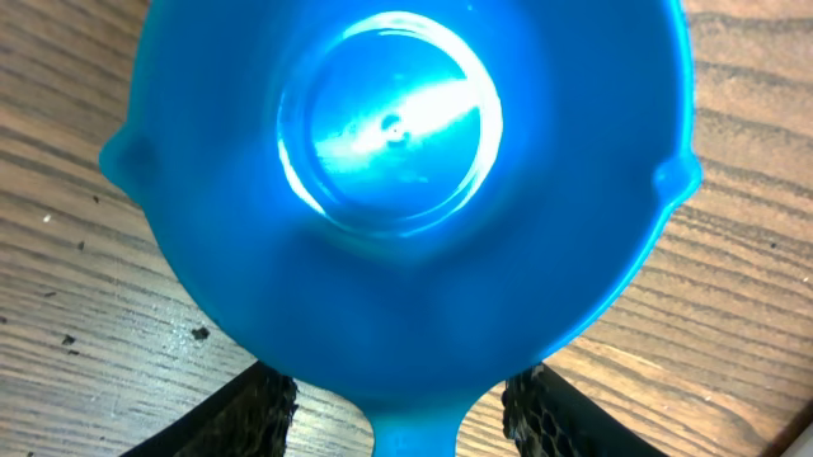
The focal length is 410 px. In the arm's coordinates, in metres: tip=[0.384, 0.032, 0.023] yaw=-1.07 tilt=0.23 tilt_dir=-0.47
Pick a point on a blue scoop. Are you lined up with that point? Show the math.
Blue scoop: pixel (404, 165)
Where the gripper would land: (403, 375)
Error right in the picture ~ 0.005 m
Error up in the picture ~ 0.044 m
Picture right, in the arm's axes = (cos(yaw), sin(yaw)) = (cos(-1.07), sin(-1.07)) = (0.480, -0.877)
Picture up, in the arm's axes = (-sin(yaw), cos(yaw)) = (0.877, 0.480)
Move = error right * picture right + error up * picture up = 0.005 * (0.480, -0.877) + 0.044 * (0.877, 0.480) = (0.041, 0.017) m
Target = tip + move = (0.384, 0.032) + (0.041, 0.017) = (0.425, 0.049) m
Distance to move = sqrt(0.041**2 + 0.017**2) = 0.044 m
Lined up (within 0.02 m)? 0.044 >= 0.02, so no
